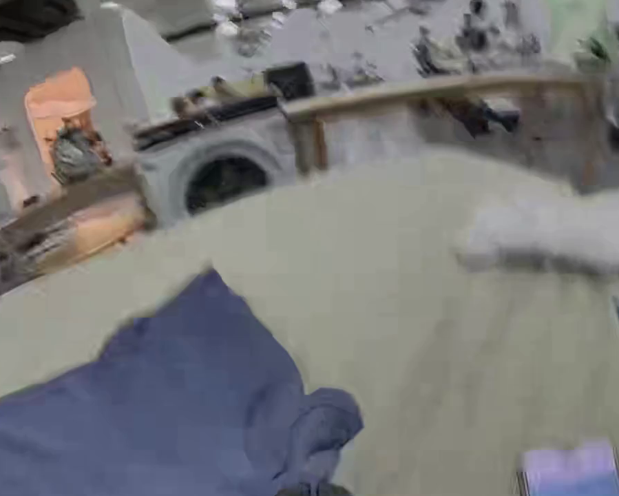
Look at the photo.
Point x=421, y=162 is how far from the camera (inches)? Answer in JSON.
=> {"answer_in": 38.0}
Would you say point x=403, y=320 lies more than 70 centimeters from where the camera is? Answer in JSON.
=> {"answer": false}
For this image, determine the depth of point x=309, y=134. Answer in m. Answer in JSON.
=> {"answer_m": 1.647}
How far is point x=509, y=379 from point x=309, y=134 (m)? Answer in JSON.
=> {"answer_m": 1.493}
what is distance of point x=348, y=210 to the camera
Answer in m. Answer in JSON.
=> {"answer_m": 0.736}
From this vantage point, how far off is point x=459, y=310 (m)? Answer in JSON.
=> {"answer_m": 0.387}
